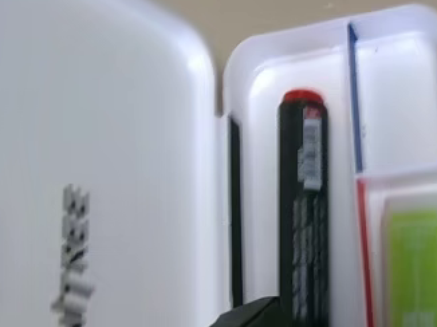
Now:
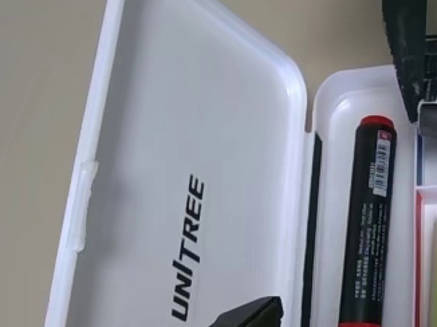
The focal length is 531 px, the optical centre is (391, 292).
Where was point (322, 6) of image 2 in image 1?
out of view
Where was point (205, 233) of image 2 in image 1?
[98, 256]
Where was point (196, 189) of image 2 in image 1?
[76, 204]
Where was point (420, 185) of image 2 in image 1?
[361, 170]
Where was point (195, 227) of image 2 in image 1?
[78, 254]
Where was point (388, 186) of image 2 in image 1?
[322, 175]
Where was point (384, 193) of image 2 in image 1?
[317, 185]
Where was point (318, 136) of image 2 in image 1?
[233, 119]
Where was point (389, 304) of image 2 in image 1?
[337, 317]
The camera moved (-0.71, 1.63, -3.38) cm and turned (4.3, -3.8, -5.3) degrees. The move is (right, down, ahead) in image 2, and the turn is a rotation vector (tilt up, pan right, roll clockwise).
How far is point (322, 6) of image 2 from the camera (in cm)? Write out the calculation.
Same point in image 1: out of view, so can't triangulate
Depth ≈ 27.3 cm
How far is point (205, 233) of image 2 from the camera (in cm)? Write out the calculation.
Same point in image 1: (98, 256)
Lens distortion: small
Without the rotation = (98, 256) rotated by (-4.3, 3.8, 5.3) degrees = (146, 272)
Shift in x = 146 - 205 = -59 px
Pixels from centre = 146 - 391 = -245 px
Depth = (focal length × move right - pixels from centre × move ahead) / shift = (531 × (-0.71) - (-245) × (-3.38)) / (-59) = (-377.01 - 828.1) / (-59) = -1205.11 / (-59) = 20.4 cm
